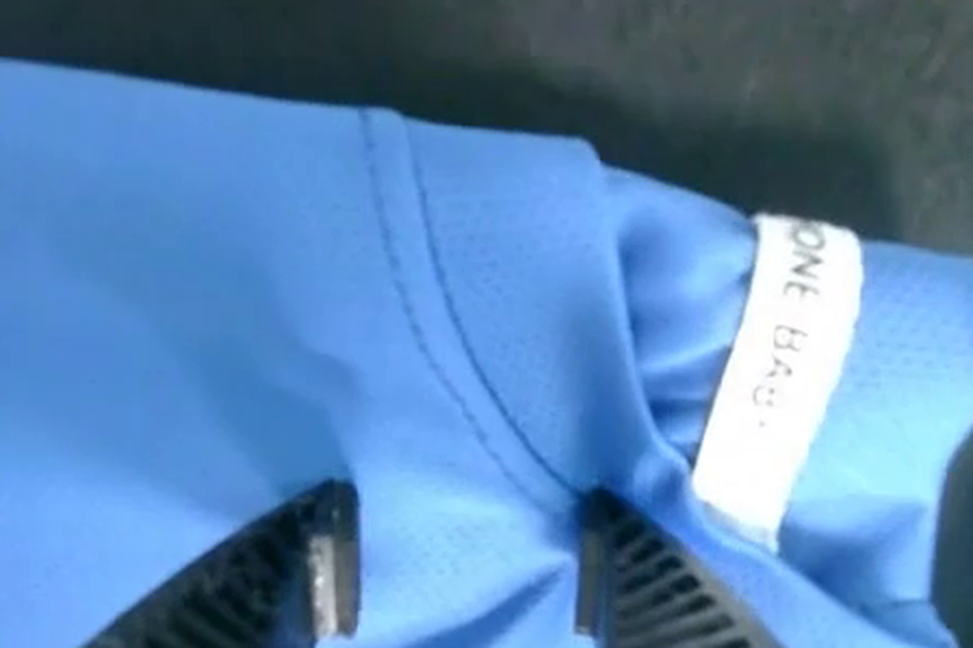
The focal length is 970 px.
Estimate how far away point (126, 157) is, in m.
0.124
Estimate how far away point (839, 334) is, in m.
0.122
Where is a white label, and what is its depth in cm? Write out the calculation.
Position in the image: (789, 293)
Opposite edges: (741, 531), (818, 222)
Size in the image = sqrt((818 - 741)**2 + (531 - 222)**2) = 318 px
Actual size ~ 4.0 cm
Depth = focal length * actual size / size in the image = 970 * 4.0 / 318 = 12.2 cm
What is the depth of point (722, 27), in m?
0.121
